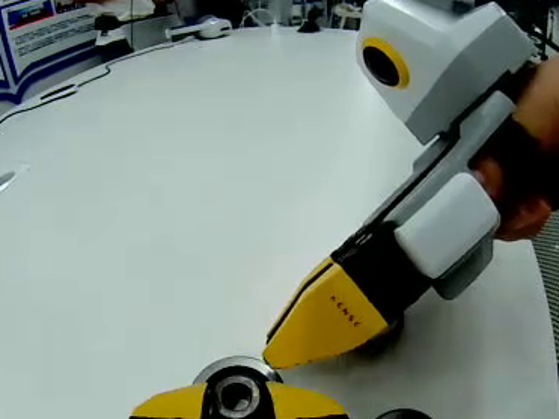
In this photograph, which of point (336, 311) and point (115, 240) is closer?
point (336, 311)

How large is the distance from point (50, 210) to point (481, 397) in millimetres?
374

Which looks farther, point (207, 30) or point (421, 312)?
point (207, 30)

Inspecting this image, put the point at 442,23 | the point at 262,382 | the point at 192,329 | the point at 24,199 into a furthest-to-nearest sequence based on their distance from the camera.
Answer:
the point at 24,199, the point at 192,329, the point at 262,382, the point at 442,23

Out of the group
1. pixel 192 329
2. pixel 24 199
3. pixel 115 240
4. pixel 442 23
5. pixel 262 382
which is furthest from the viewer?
pixel 24 199

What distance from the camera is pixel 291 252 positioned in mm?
210

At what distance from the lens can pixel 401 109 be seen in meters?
0.151

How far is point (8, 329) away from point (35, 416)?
0.248 ft

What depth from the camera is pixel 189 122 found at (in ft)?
1.302

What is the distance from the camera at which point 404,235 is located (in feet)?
0.308

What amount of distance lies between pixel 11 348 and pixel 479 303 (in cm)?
30.8

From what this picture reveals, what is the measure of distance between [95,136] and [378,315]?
17.17 inches

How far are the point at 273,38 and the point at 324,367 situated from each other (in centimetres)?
113.1

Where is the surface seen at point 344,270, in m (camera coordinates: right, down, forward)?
(0.022, 0.020, 0.105)

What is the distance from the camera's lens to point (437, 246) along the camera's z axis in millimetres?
89

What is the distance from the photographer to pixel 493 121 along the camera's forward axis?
0.287ft

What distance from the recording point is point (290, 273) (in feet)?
0.642

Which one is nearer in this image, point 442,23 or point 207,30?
point 442,23

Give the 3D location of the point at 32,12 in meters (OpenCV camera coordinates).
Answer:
(-1.605, -1.442, 1.390)

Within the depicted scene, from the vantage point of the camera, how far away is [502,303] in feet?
0.558

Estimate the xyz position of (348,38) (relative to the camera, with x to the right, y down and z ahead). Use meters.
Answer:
(0.275, -0.633, 1.049)

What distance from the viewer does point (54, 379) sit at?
0.127 metres

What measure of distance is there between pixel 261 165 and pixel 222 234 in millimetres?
99
